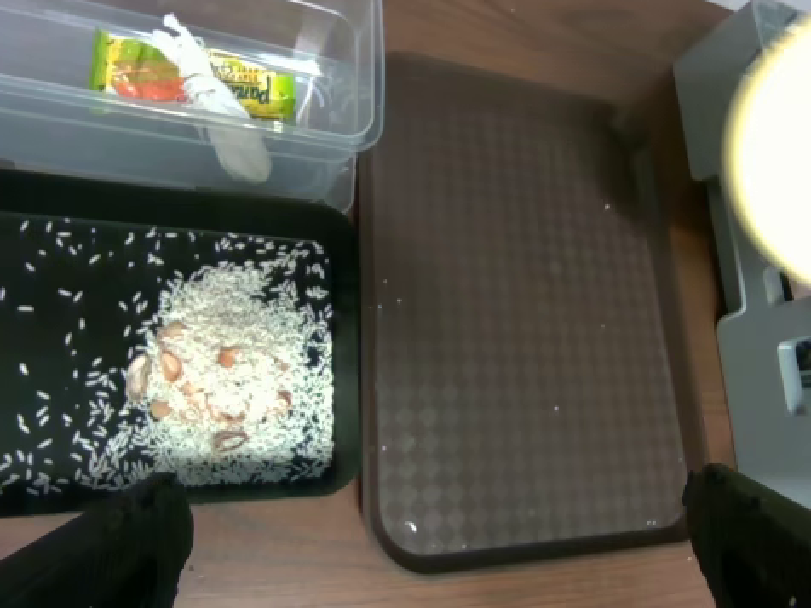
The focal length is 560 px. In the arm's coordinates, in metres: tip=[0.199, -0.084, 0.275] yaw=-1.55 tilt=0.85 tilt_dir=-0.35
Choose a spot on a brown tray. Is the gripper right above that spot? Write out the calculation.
Brown tray: at (534, 428)
Where the gripper would land: (255, 486)
Gap right in the image ≈ 0.201 m
Gap up in the image ≈ 0.045 m
Image right, in the arm's axes = (cos(yaw), sin(yaw)) = (cos(-1.55), sin(-1.55)) = (0.021, -1.000)
Image up, in the arm's axes = (-sin(yaw), cos(yaw)) = (1.000, 0.021)
Move = gap right × image right + gap up × image up = 0.201 × (0.021, -1.000) + 0.045 × (1.000, 0.021) = (0.049, -0.200) m
New position = tip + move = (0.199, -0.084) + (0.049, -0.200) = (0.248, -0.284) m
Length of the move = √(0.049² + (-0.200)²) = 0.206 m
Lined up (within 0.02 m)? 0.206 ≥ 0.02, so no
